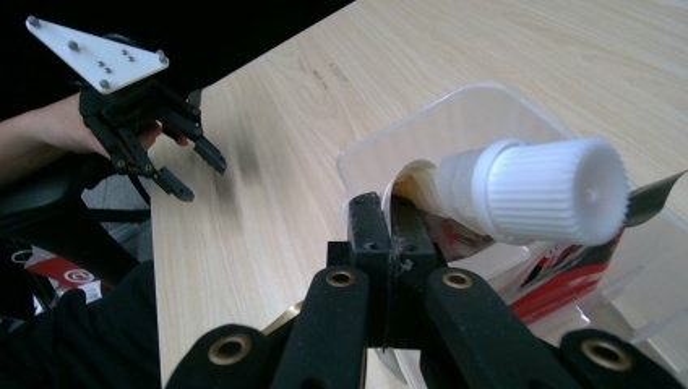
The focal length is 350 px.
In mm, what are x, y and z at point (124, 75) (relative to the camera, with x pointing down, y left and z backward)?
(-100, 184, -294)

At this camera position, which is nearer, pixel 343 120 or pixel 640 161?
pixel 640 161

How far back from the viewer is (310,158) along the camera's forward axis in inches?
15.23

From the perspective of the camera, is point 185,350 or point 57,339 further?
point 57,339

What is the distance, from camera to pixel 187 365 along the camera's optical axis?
5.3 cm

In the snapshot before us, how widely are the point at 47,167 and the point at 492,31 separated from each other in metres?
0.549

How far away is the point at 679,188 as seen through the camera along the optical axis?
0.830 feet

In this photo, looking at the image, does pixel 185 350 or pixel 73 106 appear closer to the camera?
pixel 185 350

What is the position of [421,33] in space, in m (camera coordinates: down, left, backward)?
(-0.205, -0.098, -0.446)

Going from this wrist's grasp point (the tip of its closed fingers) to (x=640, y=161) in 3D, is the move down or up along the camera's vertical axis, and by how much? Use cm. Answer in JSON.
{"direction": "up", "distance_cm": 3.2}

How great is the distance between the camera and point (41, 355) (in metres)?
0.389

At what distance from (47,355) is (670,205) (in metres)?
0.602

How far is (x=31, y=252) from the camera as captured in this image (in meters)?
1.065

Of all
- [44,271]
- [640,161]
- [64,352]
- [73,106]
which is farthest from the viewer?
[44,271]

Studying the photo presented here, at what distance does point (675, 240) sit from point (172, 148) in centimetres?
51.5

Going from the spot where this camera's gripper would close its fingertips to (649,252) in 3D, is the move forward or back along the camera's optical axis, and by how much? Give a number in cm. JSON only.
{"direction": "forward", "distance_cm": 6.6}

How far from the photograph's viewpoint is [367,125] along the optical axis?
0.385 meters

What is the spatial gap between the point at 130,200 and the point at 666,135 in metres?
1.624

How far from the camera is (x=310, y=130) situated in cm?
41.1

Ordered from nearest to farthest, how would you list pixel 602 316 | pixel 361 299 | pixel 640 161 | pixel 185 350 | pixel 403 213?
1. pixel 361 299
2. pixel 403 213
3. pixel 602 316
4. pixel 640 161
5. pixel 185 350

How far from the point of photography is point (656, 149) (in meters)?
0.269

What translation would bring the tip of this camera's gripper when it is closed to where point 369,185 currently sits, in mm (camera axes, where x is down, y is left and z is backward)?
(-14, -11, -166)

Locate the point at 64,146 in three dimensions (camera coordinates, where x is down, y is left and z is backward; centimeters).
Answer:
(-5.0, 29.2, -36.5)

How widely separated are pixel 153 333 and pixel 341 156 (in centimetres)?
31.7

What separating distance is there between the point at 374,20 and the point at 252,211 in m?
0.324

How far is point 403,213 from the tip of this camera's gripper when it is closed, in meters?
0.012

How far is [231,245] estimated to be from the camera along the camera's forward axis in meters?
0.356
